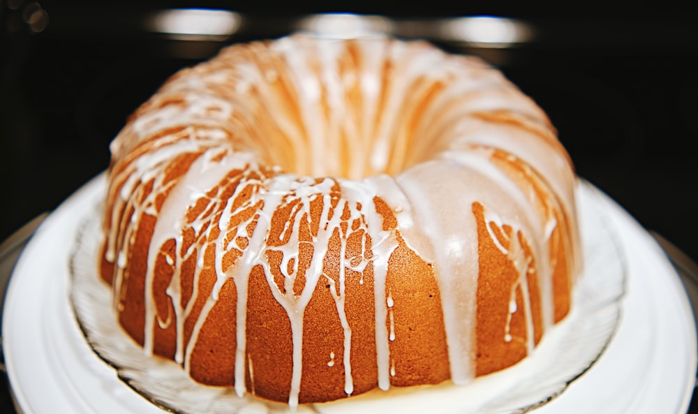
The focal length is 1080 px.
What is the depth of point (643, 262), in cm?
64.9
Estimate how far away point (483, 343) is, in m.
0.553
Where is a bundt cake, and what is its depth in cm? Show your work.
Pixel: (340, 219)
Opposite edges: (103, 223), (574, 216)
Span in the image = sqrt((574 - 103)^2 + (223 - 216)^2) = 471 px
True span: about 24.5 cm
Distance = focal length * true span / span in the image = 1080 * 24.5 / 471 = 56.2 cm
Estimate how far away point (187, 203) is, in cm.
55.9
